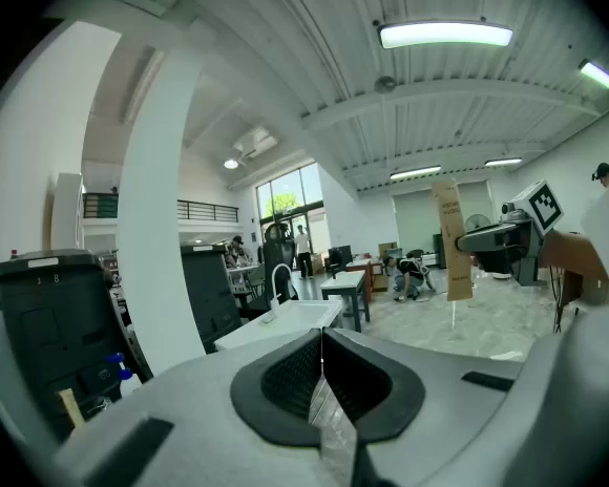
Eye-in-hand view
**How far does the point at (383, 135) lie from the point of view of this shot in meters? A rough figure will do.**
I'd estimate 2.2 meters.

**Who's closer to the camera, the point at (319, 313) or the point at (355, 230)?**
the point at (319, 313)

**The point at (279, 188) — depth in meters? A rough figure will do.**
I'd say 6.6 meters.

**What's the z-distance of the point at (317, 234) from the camera in meters? A rough figure will do.**
5.8 meters.

**Can you tell how far the point at (211, 181) is from the camera in meters? A rough figure will do.**
I'd estimate 6.1 meters.

**how far away is the point at (237, 154) from the camera in this shot
[meters] A rough figure will do.**
5.8 meters from the camera.

**Using depth, how far is the point at (317, 234) from the point at (211, 181) in meters? A rough figure will do.**
Straight line: 5.1 meters.

**Q: distance between the point at (237, 154) and the point at (355, 230) in meters? A rough figure will do.**
Somewhere around 5.5 meters.

